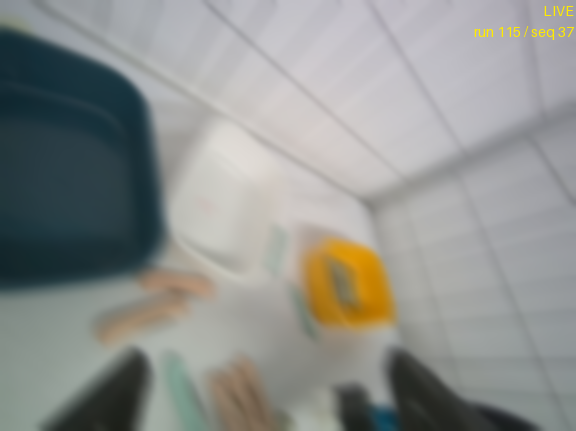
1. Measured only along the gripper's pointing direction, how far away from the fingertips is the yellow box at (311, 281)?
Around 321 mm
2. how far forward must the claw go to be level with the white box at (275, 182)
Around 383 mm
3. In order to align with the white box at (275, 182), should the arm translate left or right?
Right
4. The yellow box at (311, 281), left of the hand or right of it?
Right
